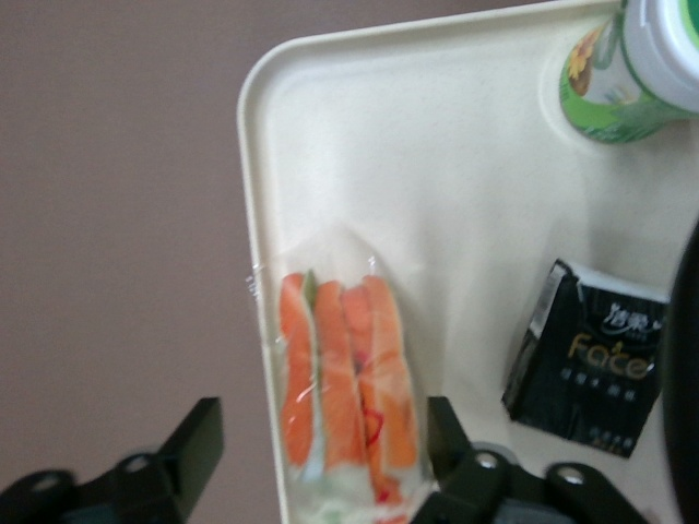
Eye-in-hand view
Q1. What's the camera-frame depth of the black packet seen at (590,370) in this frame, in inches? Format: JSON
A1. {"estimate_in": 6.7}

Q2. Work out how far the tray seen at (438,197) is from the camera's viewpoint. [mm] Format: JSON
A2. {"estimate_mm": 199}

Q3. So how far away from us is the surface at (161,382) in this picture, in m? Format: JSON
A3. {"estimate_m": 0.235}

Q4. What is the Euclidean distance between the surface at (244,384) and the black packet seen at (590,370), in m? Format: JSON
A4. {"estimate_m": 0.168}

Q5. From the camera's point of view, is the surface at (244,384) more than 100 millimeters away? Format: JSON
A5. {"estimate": true}

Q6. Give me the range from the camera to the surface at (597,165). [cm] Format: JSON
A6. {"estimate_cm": 18.7}

